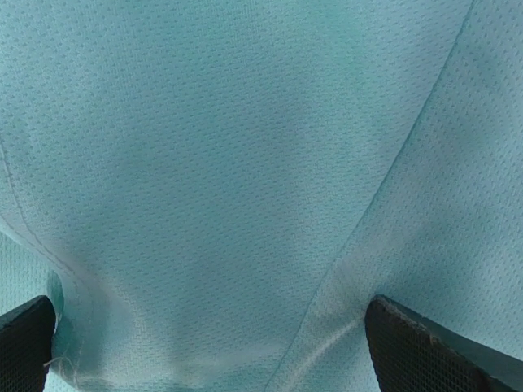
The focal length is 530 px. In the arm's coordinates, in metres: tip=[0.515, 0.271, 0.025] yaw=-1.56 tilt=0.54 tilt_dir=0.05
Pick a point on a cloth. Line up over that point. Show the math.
Cloth: at (190, 128)
Going straight down, the gripper lands at: (212, 296)
Error right in the image ≈ -0.004 m
Error up in the image ≈ 0.048 m
Image right, in the arm's axes = (cos(yaw), sin(yaw)) = (cos(-1.56), sin(-1.56)) = (0.011, -1.000)
Image up, in the arm's axes = (-sin(yaw), cos(yaw)) = (1.000, 0.011)
Move = error right · image right + error up · image up = -0.004 · (0.011, -1.000) + 0.048 · (1.000, 0.011) = (0.048, 0.005) m
New position = tip + move = (0.515, 0.271) + (0.048, 0.005) = (0.563, 0.276) m
Length of the move = √(0.048² + 0.005²) = 0.048 m
Lined up before the move (within 0.02 m)? 0.048 ≥ 0.02, so no
